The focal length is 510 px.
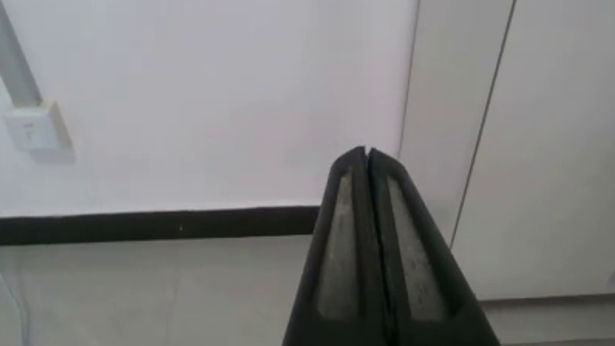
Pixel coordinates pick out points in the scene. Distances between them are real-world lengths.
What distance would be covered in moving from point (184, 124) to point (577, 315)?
2.692 ft

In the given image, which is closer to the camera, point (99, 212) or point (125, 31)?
point (125, 31)

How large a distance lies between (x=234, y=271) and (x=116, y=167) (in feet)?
0.978

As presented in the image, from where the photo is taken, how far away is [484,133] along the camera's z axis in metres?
0.571

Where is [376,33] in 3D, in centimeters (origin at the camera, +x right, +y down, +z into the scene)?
(11.0, -22.7, 81.3)

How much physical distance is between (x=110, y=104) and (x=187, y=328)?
1.382 feet

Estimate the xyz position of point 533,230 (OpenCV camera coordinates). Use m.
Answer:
(0.322, 0.083, 0.697)

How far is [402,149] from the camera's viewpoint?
902 mm

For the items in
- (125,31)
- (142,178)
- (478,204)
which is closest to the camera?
(478,204)

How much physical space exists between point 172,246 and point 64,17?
47.6 centimetres

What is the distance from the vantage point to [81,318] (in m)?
0.921

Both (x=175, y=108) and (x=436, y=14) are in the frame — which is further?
(x=175, y=108)

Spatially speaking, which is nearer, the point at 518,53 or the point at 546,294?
the point at 518,53

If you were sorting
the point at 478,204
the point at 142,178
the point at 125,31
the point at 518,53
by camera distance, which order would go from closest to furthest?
the point at 518,53 → the point at 478,204 → the point at 125,31 → the point at 142,178

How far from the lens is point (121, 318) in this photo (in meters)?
0.923

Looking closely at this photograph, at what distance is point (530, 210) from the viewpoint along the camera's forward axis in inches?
26.27

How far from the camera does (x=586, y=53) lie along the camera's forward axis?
1.696 ft

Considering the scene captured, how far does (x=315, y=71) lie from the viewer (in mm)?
847

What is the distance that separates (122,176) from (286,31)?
41.8 cm

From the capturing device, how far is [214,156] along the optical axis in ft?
3.072

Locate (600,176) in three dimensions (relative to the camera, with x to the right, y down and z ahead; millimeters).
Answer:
(383, 5, 638)

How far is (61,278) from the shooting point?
0.975m

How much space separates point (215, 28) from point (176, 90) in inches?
5.09
